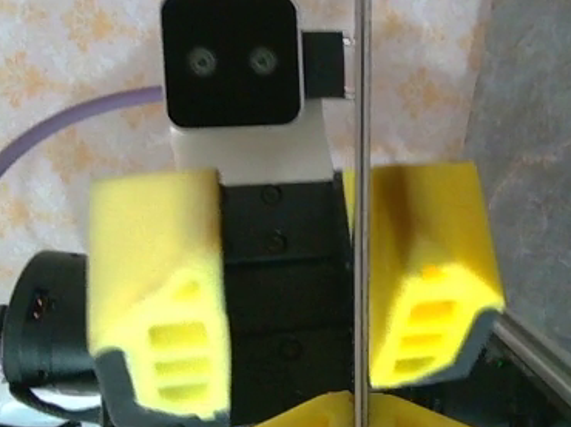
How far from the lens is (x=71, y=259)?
0.842 feet

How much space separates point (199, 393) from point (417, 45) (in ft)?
2.030

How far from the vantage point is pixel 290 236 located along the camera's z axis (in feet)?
0.578

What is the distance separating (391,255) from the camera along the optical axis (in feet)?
0.345

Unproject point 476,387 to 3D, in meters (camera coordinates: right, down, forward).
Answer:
(0.127, 0.117, 0.393)

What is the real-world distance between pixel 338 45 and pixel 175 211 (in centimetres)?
11.0

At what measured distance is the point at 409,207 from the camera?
10.0cm

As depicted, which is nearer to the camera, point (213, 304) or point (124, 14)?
point (213, 304)

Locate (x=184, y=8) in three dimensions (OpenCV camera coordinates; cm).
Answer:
(-3.0, -6.2, 18.4)

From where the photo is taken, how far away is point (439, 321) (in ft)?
0.383

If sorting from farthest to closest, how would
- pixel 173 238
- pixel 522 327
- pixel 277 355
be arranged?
pixel 522 327, pixel 277 355, pixel 173 238

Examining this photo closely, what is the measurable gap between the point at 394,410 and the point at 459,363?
0.055 m

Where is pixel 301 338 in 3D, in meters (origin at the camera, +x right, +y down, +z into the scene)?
(0.005, 0.034, 0.167)

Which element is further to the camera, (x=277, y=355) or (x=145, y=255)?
(x=277, y=355)

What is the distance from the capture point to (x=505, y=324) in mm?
461

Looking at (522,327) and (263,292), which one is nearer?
(263,292)

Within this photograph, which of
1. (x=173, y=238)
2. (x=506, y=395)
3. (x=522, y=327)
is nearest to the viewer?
(x=173, y=238)

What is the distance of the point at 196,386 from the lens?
0.131 meters

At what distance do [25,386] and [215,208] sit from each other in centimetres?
17.9

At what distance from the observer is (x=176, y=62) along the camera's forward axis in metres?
0.185

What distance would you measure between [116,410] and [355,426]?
0.070 metres

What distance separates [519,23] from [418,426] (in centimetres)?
51.8

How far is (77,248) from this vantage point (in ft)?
2.315
